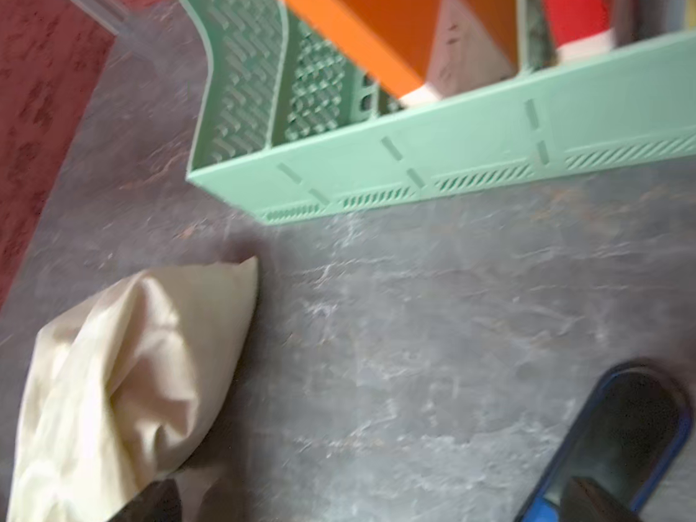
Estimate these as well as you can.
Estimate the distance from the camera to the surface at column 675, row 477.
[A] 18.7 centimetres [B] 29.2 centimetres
A
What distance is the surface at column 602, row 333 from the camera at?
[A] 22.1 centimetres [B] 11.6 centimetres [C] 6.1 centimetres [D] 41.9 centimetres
A
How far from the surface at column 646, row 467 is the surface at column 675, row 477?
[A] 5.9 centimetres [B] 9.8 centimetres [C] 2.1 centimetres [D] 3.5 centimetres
A
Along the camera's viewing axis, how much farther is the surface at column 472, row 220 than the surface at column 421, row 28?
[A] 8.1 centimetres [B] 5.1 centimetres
A
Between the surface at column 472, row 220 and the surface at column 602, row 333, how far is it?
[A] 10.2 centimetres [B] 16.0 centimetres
A
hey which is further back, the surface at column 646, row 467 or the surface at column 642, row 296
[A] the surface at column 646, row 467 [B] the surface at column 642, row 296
B
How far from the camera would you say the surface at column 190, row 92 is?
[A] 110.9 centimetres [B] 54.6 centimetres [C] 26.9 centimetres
B
